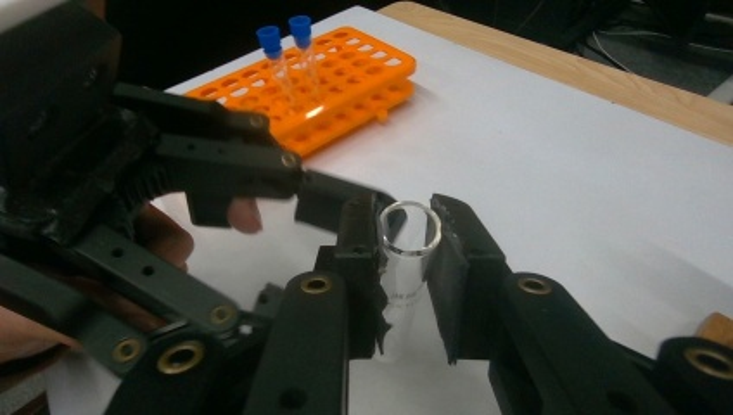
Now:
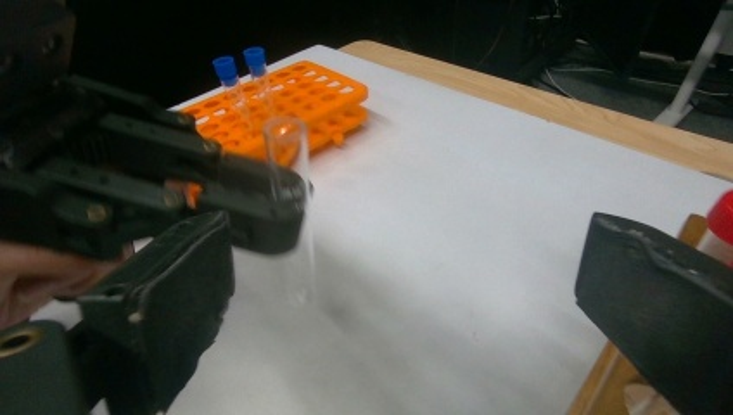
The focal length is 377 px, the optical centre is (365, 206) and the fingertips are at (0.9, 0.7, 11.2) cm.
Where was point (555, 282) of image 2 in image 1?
[618, 288]
